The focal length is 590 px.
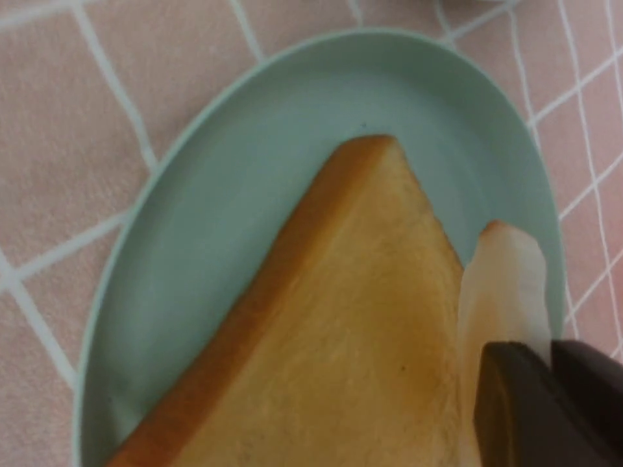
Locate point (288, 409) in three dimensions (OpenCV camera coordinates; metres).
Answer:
(-0.005, 0.041, 0.137)

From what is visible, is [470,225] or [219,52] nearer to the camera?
[219,52]

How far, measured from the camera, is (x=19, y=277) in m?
0.124

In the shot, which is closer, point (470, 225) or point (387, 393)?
point (387, 393)

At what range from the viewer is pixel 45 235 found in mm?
127

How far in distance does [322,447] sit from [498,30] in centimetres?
17.5

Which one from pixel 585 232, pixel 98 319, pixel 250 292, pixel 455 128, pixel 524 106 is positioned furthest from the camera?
pixel 585 232

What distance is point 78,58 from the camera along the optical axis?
0.430ft

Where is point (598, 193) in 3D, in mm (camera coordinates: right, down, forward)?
(142, -20, 296)

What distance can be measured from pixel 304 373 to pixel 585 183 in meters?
0.207

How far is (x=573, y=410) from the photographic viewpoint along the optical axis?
3.55 inches

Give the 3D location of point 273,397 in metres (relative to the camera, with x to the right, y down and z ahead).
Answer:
(-0.009, 0.038, 0.135)

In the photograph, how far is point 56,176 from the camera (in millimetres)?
128

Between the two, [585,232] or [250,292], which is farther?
[585,232]

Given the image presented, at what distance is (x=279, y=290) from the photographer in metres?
0.143

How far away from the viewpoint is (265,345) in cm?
13.5

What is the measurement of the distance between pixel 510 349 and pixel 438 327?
0.225 feet

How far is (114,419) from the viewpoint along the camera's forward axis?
0.442ft

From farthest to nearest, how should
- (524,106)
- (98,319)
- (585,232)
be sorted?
(585,232), (524,106), (98,319)

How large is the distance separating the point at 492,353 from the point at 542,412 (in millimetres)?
16

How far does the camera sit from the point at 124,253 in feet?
0.439

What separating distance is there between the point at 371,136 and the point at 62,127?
0.276ft

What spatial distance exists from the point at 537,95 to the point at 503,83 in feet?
0.084
